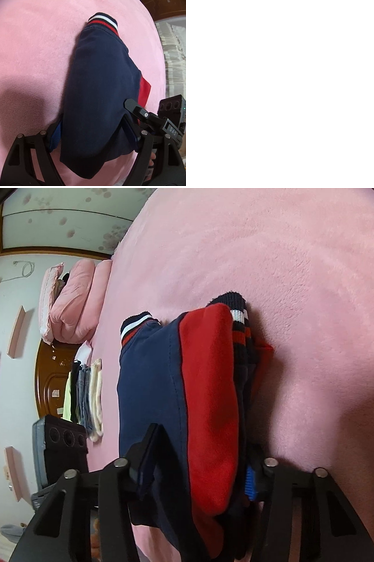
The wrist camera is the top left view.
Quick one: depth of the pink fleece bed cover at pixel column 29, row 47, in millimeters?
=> 89 mm
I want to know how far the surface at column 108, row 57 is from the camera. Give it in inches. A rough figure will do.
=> 4 in
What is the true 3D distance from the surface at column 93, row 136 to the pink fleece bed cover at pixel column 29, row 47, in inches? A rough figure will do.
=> 6 in
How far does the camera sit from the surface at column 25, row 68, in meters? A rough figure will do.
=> 0.09 m
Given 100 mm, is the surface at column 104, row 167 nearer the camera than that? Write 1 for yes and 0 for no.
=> 0
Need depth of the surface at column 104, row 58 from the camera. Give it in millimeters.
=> 107 mm
